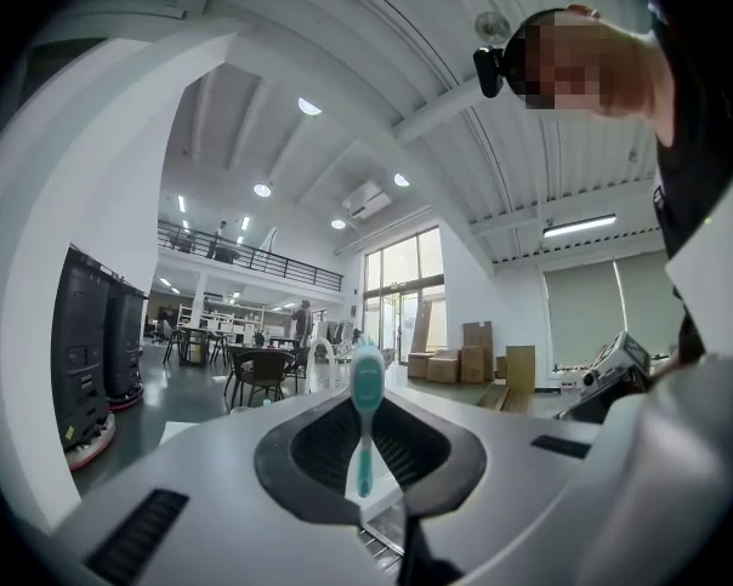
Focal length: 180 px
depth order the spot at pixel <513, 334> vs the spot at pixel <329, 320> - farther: The spot at pixel <329, 320>
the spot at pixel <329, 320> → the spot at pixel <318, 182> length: 4.86 metres
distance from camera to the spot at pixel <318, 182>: 4.72 metres
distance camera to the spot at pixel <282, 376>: 1.45 metres
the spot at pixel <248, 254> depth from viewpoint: 5.07 metres
